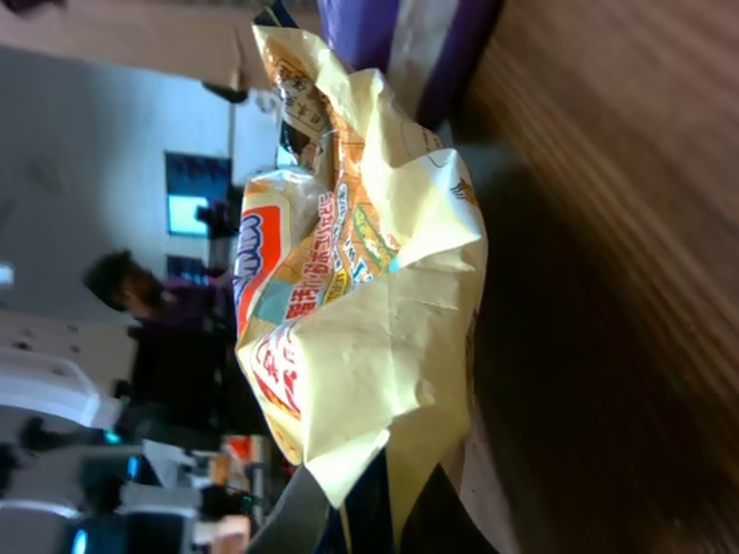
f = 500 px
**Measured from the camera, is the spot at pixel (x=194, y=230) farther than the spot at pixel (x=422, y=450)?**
yep

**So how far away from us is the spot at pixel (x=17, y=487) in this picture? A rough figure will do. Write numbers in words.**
one hundred thirteen centimetres

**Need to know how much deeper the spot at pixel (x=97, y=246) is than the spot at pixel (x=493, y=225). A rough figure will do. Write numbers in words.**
three hundred seventy centimetres

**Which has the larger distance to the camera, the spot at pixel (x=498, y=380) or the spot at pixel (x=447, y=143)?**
the spot at pixel (x=447, y=143)

